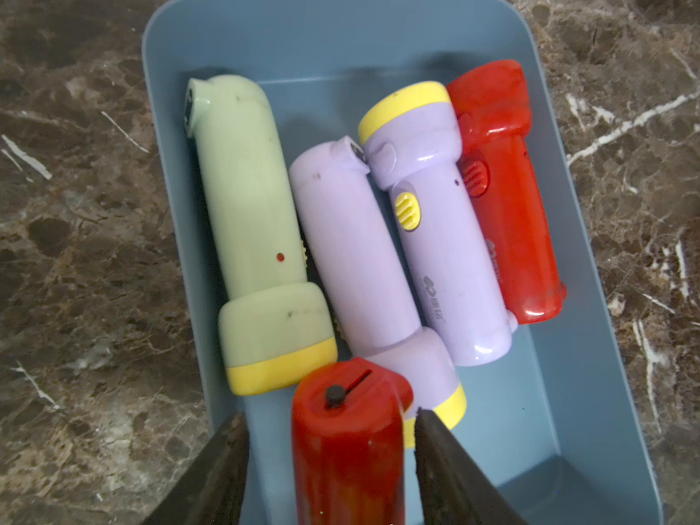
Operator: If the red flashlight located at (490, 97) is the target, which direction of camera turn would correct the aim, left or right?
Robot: Right.
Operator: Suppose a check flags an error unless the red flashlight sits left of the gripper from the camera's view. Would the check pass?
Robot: No.
